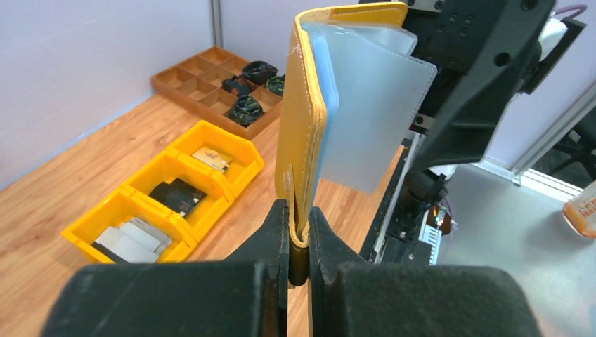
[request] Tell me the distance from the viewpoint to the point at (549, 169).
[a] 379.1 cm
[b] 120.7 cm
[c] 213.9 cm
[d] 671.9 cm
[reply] [c] 213.9 cm
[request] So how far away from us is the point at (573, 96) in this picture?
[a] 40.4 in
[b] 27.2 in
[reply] [b] 27.2 in
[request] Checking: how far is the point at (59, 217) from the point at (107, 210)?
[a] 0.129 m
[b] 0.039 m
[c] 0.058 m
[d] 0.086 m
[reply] [a] 0.129 m
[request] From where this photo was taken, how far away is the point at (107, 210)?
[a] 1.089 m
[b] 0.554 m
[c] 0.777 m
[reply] [b] 0.554 m
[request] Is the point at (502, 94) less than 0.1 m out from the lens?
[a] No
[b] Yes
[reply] [a] No
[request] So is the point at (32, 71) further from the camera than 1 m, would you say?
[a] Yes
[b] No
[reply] [b] No
